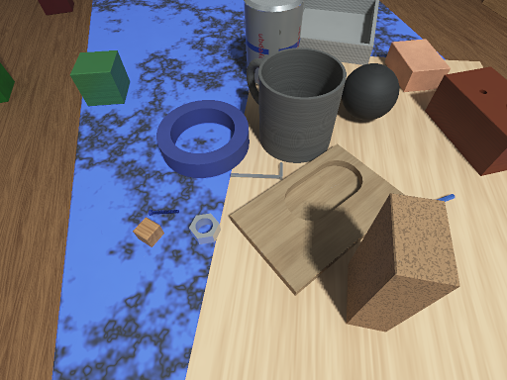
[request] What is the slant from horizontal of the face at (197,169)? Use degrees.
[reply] 89°
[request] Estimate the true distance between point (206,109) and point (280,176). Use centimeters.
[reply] 13.1 cm
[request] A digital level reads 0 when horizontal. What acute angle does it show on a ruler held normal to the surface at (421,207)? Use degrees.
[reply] 90°
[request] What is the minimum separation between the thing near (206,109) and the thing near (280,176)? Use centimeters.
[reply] 0.6 cm
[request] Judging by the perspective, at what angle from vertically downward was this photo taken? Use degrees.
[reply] 35°
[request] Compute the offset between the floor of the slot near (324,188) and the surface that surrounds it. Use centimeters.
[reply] 1.0 cm
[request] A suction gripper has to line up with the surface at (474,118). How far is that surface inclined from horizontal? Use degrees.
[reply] 90°
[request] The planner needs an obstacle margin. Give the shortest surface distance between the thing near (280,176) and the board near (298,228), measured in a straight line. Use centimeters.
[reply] 0.6 cm
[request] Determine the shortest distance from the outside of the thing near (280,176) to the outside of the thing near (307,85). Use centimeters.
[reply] 0.5 cm
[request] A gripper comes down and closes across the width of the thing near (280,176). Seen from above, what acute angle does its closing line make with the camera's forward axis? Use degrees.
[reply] 4°
